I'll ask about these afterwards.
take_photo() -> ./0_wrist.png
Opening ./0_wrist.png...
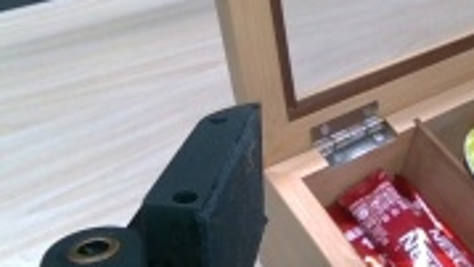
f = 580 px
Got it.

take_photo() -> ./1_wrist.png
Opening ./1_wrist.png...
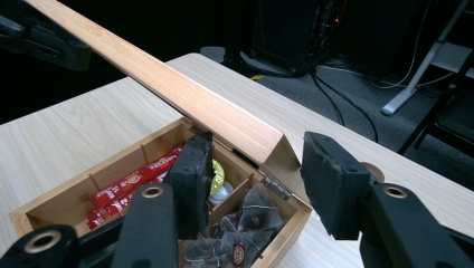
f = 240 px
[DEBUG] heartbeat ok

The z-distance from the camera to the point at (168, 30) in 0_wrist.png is 42.9 cm.
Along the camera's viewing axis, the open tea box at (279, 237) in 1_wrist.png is 24.6 cm out.
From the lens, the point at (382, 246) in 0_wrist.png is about 24.8 cm away.
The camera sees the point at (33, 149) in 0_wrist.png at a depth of 35.5 cm.
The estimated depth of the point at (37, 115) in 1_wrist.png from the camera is 47.5 cm.
